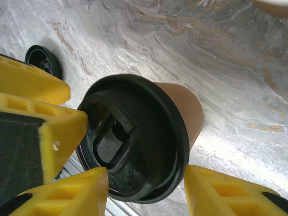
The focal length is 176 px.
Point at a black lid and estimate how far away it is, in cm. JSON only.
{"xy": [131, 135], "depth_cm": 8.8}
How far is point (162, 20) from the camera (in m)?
0.181
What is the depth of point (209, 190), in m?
0.065
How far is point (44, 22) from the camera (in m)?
0.299
